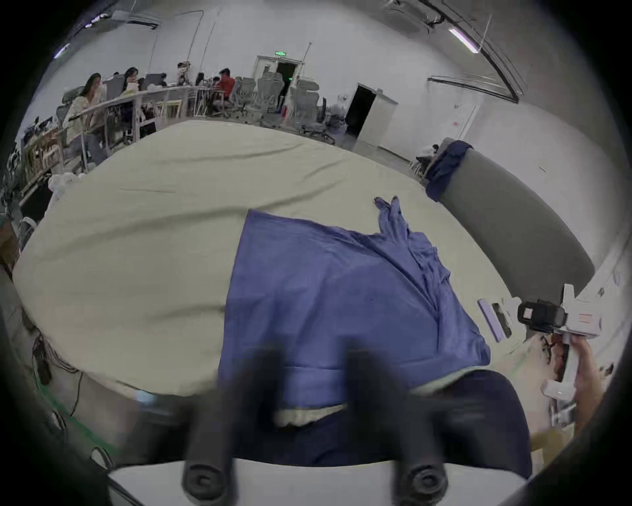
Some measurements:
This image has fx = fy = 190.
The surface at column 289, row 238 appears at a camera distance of 37.1 cm.
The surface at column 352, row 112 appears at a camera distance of 566.1 cm.
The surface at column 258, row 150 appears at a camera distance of 70.2 cm.
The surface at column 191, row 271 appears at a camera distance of 25.6 cm.
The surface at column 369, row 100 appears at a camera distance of 523.2 cm.
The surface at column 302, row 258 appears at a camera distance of 34.5 cm.
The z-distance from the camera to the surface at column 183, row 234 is 29.5 cm.
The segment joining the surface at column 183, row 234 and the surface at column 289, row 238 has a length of 21.1 cm.
